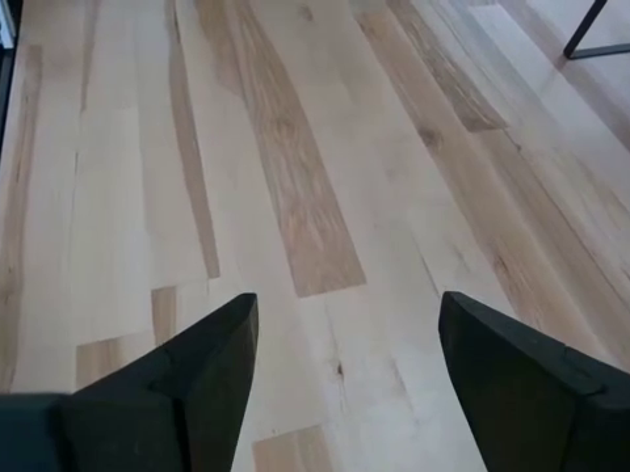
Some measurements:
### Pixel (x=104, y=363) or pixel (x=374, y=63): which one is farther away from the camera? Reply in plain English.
Pixel (x=374, y=63), it's more distant.

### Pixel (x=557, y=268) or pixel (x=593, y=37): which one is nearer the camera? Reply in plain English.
Pixel (x=557, y=268), it seems.

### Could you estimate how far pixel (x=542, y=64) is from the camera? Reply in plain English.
Depth: 42 cm.

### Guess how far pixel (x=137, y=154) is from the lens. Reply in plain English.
The depth is 32 cm.

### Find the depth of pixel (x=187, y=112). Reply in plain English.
35 cm, roughly.

